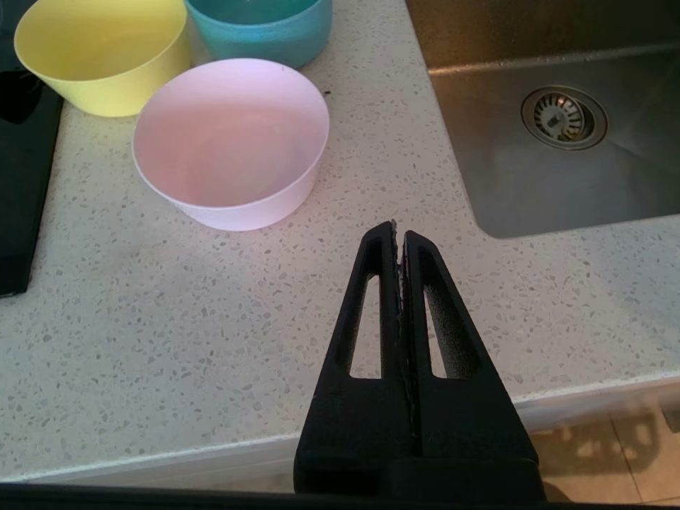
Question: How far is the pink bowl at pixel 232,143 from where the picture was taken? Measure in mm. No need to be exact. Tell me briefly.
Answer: Estimated at 321 mm.

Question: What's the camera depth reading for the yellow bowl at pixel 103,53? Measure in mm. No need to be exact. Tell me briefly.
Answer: 367 mm.

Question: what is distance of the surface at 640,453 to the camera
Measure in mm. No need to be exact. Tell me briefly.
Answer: Close to 976 mm.

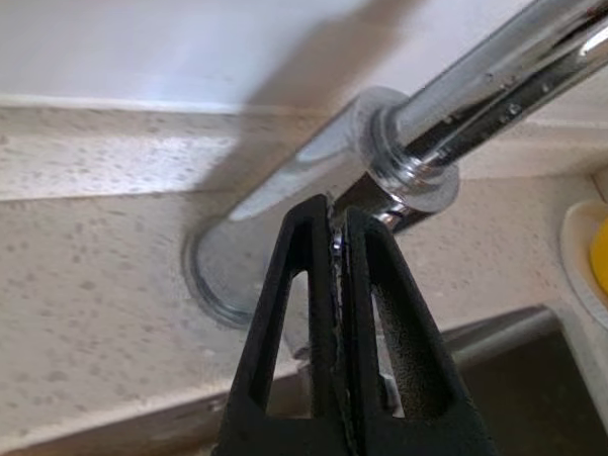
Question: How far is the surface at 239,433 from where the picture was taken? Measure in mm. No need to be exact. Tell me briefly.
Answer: Estimated at 84 mm.

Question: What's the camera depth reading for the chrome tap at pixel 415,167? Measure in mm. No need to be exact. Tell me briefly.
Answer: 212 mm.

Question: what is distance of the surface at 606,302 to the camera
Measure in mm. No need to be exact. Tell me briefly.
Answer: Close to 469 mm.

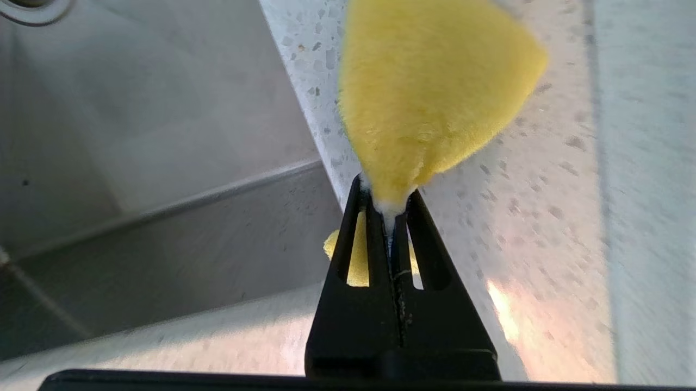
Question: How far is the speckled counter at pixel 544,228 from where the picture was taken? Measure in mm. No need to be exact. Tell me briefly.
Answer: Estimated at 140 mm.

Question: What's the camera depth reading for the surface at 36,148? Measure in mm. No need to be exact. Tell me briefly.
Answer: 391 mm.

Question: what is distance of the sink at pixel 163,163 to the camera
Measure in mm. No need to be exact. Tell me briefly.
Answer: Close to 381 mm.

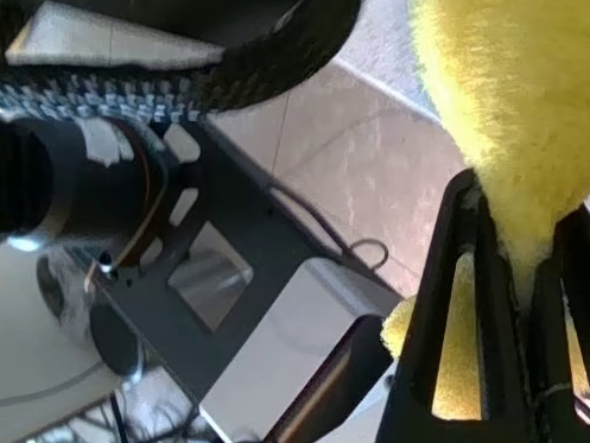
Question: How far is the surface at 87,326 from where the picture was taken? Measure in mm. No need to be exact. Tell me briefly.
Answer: Estimated at 1950 mm.

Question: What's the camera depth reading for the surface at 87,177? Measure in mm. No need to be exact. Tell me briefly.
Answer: 510 mm.

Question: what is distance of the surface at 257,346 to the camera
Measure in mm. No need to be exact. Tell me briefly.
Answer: Close to 514 mm.

